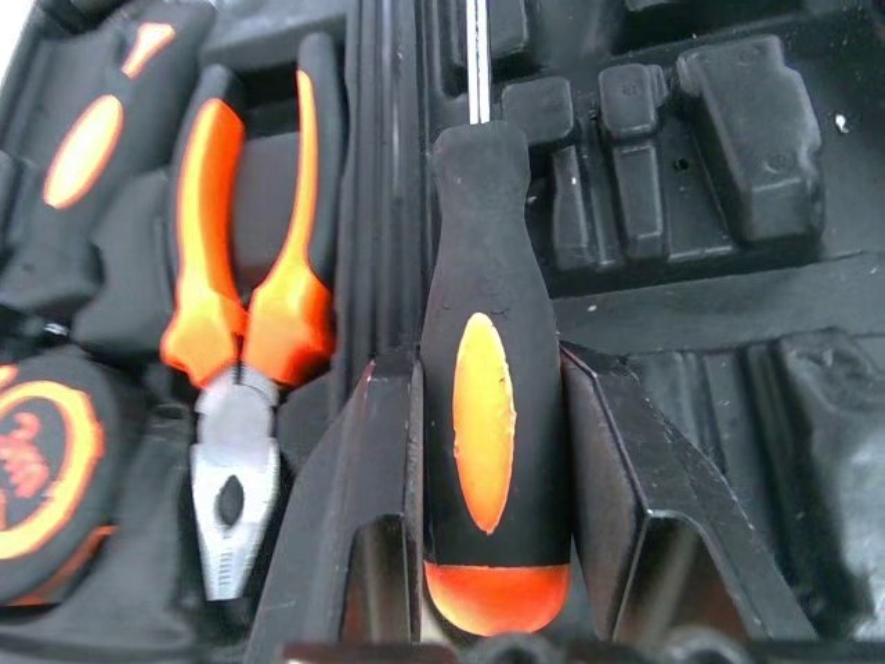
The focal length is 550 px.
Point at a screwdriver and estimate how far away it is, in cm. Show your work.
Location: (487, 388)
Opposite edges: (425, 318), (554, 316)
Span in the image = √((554 - 425)² + (318 - 316)²) = 129 px
True span ≈ 2.0 cm
Depth = focal length × true span / span in the image = 550 × 2.0 / 129 = 8.5 cm
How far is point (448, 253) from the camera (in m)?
0.088
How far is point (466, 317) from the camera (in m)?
0.082
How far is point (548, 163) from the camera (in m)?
0.132
